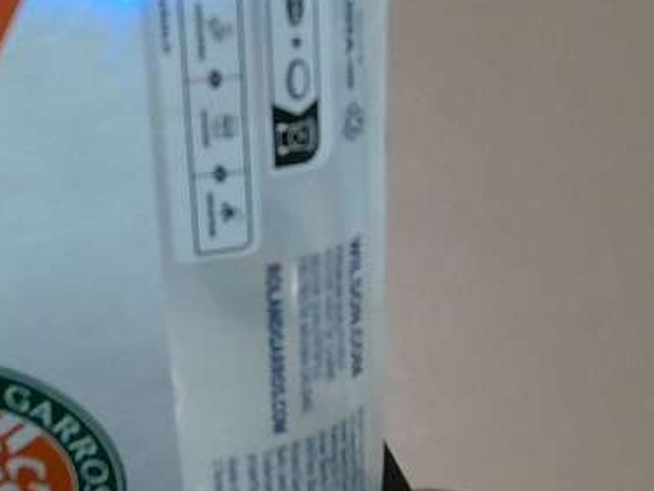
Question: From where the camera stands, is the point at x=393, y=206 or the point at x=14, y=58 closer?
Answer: The point at x=14, y=58 is nearer.

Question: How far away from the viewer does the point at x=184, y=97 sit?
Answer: It's roughly 0.074 m from the lens.

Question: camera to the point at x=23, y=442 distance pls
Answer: About 0.083 m from the camera.

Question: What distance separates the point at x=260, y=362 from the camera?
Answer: Estimated at 0.087 m.

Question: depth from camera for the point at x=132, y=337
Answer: Looks like 0.080 m.

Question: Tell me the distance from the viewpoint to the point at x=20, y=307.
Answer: Looks like 0.078 m.

